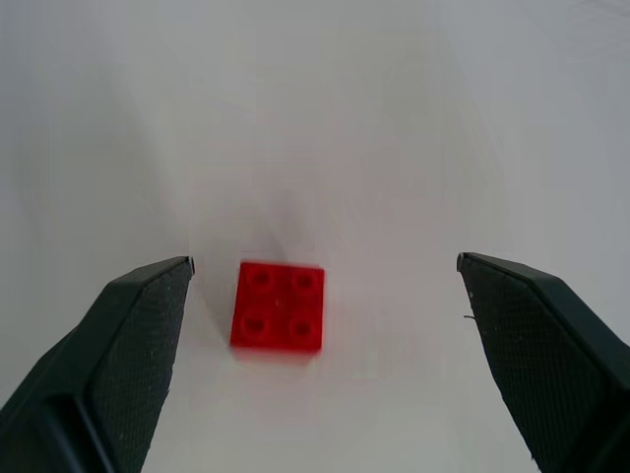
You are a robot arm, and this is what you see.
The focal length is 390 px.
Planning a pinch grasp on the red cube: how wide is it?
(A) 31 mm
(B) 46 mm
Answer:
(A)
